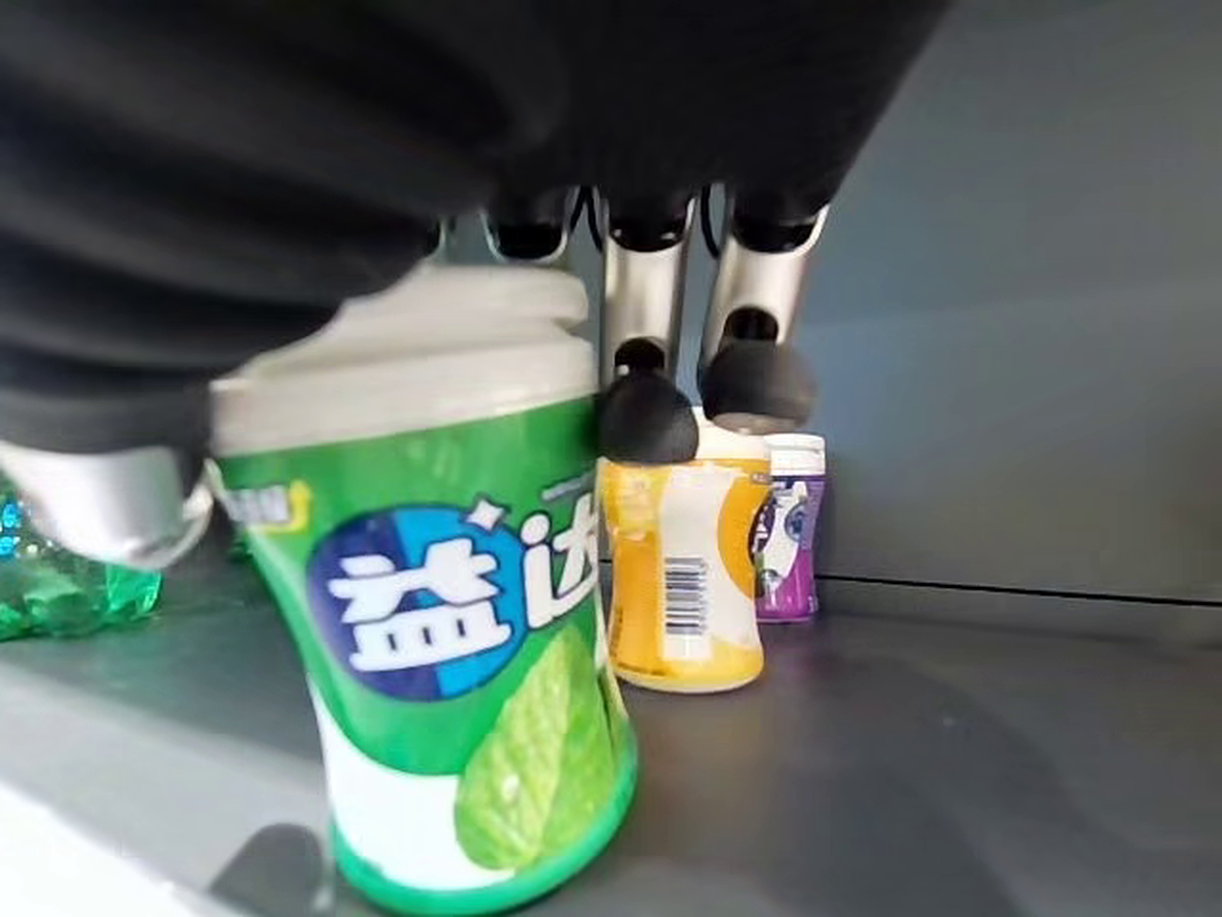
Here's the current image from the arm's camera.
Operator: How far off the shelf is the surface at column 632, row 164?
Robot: approximately 0.103 meters
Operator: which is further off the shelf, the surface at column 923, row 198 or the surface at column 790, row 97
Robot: the surface at column 923, row 198
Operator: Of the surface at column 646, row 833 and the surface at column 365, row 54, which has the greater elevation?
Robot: the surface at column 365, row 54
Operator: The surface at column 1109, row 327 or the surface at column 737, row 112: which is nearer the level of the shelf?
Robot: the surface at column 737, row 112
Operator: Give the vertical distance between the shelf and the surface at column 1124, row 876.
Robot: approximately 0.000 meters
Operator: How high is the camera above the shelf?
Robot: approximately 0.070 meters
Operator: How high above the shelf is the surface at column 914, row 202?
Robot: approximately 0.199 meters
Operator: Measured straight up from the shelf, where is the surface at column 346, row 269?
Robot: approximately 0.090 meters
